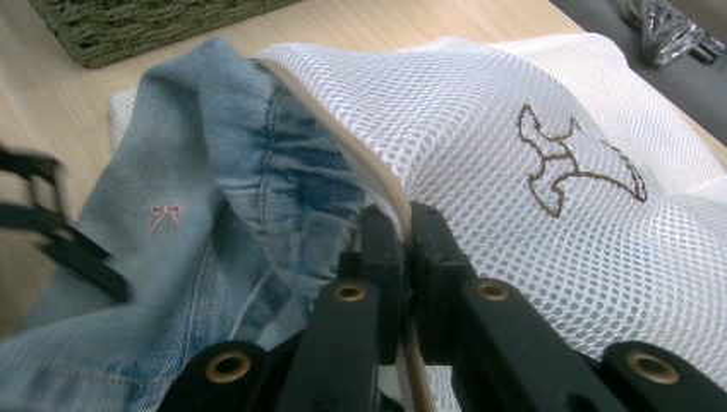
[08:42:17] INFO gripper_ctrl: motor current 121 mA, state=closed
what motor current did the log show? the log showed a motor current of 121 mA.
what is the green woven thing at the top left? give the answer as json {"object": "basket"}
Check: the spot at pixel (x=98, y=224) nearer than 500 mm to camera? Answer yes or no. Yes
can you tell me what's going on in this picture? a black robot gripper is holding the tan edge of a white mesh fabric item, with blue denim clothing beside it on a light wood surface.
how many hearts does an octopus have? three hearts
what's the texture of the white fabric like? it's a mesh covered in lots of tiny holes.
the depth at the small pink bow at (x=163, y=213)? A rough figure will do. About 204 mm
